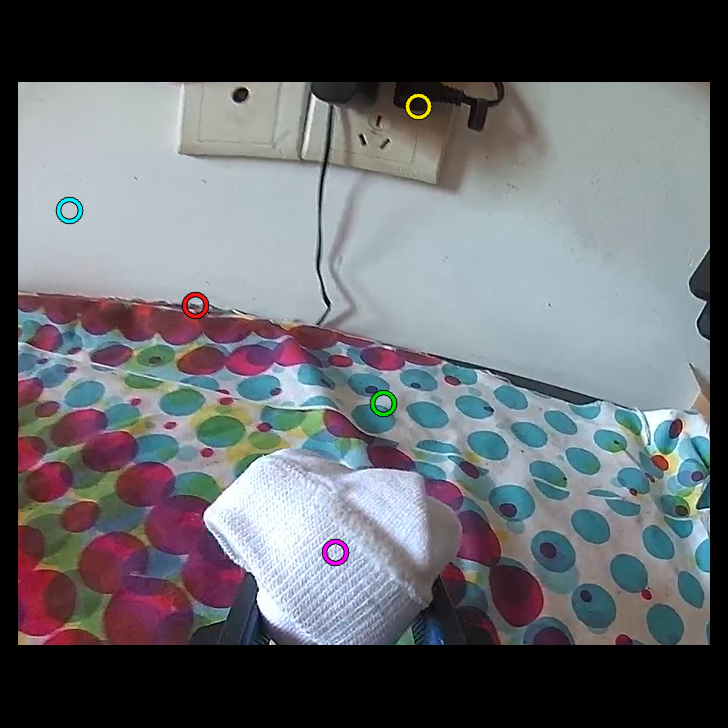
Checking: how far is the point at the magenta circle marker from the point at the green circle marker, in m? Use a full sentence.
The vector from the point at the magenta circle marker to the point at the green circle marker has a length of 0.186 m.
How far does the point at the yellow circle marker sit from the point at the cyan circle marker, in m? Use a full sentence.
The direct distance between the point at the cyan circle marker and the point at the yellow circle marker works out to 0.265 m.
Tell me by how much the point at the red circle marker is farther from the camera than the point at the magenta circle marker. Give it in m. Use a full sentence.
Along the optical axis, the point at the red circle marker is offset behind the point at the magenta circle marker by 0.255 m.
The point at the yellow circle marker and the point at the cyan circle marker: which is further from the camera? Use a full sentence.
Looking at the point at the yellow circle marker and the point at the cyan circle marker, the one further back is the point at the cyan circle marker.
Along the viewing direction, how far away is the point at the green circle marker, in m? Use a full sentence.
The range from the camera to the point at the green circle marker is 0.272 m.
